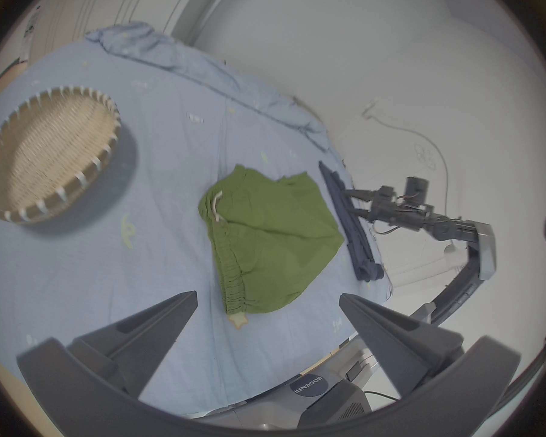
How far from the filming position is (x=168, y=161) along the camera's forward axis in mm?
259

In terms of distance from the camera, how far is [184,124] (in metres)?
0.32

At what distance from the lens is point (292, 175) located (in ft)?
1.76

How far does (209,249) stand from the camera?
0.816 feet

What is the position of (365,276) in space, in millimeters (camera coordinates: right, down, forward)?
(348, 215, 519)

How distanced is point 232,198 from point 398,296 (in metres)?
1.04

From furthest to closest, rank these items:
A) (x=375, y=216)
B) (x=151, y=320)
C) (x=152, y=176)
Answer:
(x=375, y=216) → (x=152, y=176) → (x=151, y=320)

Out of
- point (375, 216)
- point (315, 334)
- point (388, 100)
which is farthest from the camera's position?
point (388, 100)

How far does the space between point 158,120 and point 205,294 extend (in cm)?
38.9

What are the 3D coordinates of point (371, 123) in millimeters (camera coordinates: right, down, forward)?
(799, -759, 1022)

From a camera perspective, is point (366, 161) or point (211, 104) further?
point (366, 161)

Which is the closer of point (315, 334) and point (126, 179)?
point (126, 179)

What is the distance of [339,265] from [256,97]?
77.4 cm

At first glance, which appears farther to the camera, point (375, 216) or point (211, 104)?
point (211, 104)

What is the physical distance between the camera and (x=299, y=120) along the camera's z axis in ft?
2.61

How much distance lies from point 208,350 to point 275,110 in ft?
2.91

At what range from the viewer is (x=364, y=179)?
3.411ft

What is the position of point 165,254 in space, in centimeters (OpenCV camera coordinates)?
(-15.9, 5.3, 19.9)

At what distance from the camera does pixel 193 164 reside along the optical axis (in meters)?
0.30

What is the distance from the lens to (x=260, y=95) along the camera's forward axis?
61.3 cm

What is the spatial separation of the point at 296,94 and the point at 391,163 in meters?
1.21

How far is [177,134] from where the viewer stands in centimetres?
29.8

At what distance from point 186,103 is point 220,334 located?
0.57 meters
